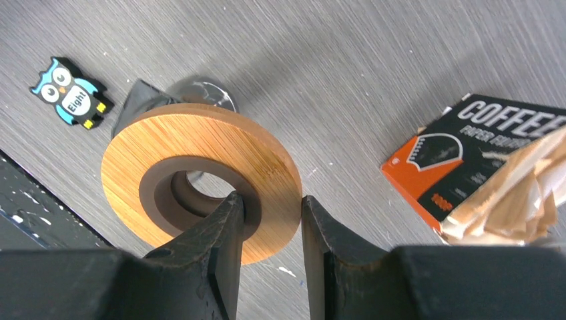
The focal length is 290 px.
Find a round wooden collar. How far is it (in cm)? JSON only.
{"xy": [185, 137], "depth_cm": 12.3}
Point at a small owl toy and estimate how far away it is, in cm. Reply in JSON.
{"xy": [69, 91], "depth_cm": 30.1}
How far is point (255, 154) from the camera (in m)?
0.125
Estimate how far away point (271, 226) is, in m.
0.148
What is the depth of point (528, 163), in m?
0.218
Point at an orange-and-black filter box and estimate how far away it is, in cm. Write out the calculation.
Location: (437, 170)
Edge pixels: (407, 200), (521, 102)
Size in pixels = √((521 - 407)² + (200 - 102)²) = 150 px
Physical size ≈ 13.6 cm
Depth = focal length × physical size / size in pixels = 290 × 13.6 / 150 = 26.3 cm
